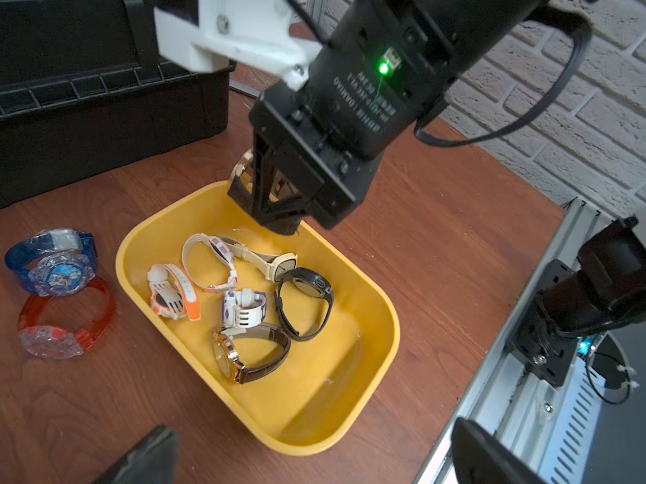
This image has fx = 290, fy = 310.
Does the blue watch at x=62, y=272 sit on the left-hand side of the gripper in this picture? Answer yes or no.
Yes
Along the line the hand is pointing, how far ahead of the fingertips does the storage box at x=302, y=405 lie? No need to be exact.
0.13 metres
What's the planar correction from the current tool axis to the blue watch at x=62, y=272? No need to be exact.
Left 0.22 metres and down 0.03 metres
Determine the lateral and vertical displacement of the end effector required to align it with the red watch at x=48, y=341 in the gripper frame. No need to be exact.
Left 0.21 metres and down 0.07 metres
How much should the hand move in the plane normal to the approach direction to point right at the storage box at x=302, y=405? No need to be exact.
Left 0.02 metres and down 0.15 metres
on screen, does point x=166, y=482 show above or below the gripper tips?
Below
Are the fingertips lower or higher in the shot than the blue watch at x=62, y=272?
Lower
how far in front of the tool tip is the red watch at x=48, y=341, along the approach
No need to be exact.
0.12 metres
